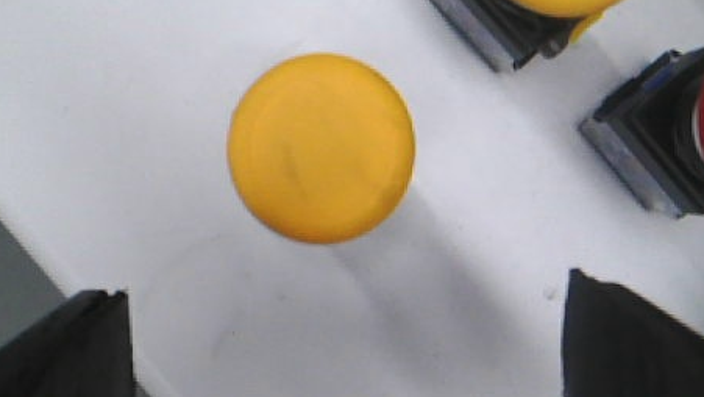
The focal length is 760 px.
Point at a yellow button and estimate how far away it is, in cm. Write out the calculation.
Location: (322, 132)
Opposite edges: (255, 215), (388, 82)
Span in the image = sqrt((388 - 255)**2 + (215 - 82)**2) = 188 px
True span ~ 3.8 cm
Depth = focal length * true span / span in the image = 760 * 3.8 / 188 = 15.4 cm
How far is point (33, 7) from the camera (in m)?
0.227
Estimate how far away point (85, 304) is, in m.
0.104
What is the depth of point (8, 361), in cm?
8.6
